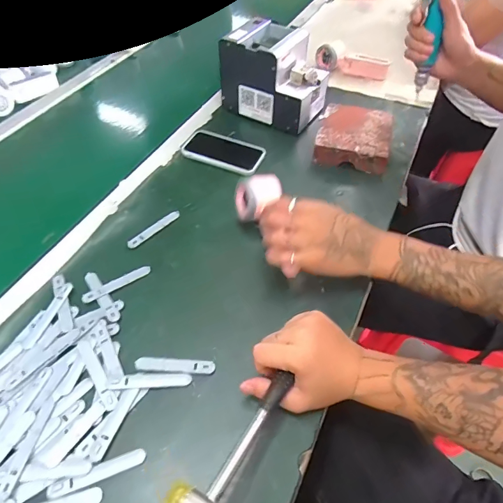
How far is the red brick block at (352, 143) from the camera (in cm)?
69.8
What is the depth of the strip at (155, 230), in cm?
58.0
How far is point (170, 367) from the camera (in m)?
0.443
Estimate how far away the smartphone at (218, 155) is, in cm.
69.3
